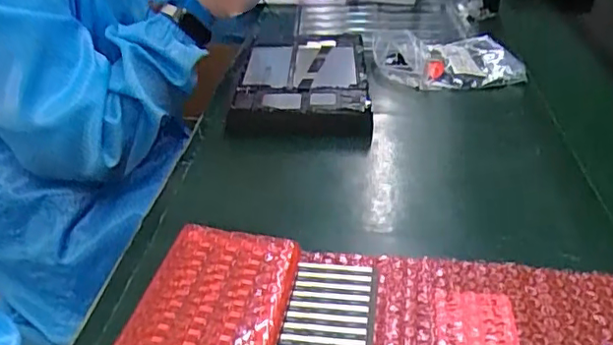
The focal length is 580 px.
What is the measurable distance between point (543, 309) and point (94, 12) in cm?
52.5

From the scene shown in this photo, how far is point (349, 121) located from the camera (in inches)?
24.55

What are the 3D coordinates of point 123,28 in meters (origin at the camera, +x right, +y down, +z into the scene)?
(-0.208, -0.163, 0.666)

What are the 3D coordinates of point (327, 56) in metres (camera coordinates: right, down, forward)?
(0.027, -0.153, 0.771)

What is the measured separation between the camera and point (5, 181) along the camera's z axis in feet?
2.120

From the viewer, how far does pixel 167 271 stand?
0.398 m

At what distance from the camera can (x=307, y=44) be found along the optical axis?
2.691 ft

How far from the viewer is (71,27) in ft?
1.963

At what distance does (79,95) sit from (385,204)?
13.04 inches

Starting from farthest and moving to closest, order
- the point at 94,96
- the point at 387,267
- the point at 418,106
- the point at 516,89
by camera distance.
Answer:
the point at 516,89
the point at 418,106
the point at 94,96
the point at 387,267

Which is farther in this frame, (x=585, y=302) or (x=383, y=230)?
(x=383, y=230)

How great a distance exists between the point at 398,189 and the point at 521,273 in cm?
14.0

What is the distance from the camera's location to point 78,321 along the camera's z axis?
0.716 metres

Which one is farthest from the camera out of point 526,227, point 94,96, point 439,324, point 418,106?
point 418,106

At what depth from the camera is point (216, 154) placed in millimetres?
613

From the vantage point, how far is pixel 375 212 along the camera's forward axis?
0.499 m

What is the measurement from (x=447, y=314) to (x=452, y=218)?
10.9 centimetres

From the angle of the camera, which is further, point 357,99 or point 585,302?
point 357,99

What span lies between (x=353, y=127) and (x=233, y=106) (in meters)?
0.132

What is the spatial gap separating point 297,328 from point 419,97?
0.408 meters

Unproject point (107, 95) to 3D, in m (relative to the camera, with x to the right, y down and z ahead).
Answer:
(-0.209, -0.081, 0.614)

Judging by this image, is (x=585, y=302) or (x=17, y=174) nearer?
(x=585, y=302)

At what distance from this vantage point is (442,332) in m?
0.377
